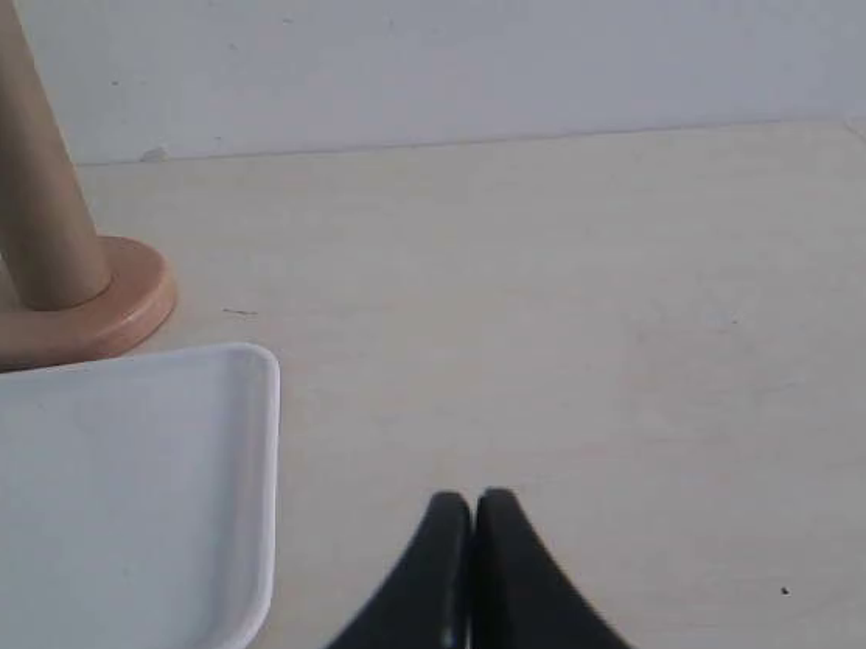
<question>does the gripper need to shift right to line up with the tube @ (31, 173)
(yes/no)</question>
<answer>no</answer>
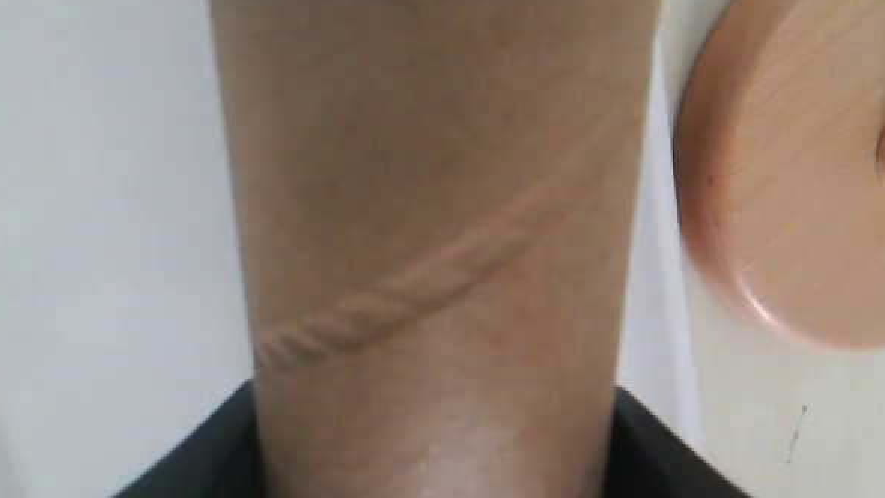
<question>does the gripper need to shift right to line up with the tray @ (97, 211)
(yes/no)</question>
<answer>no</answer>
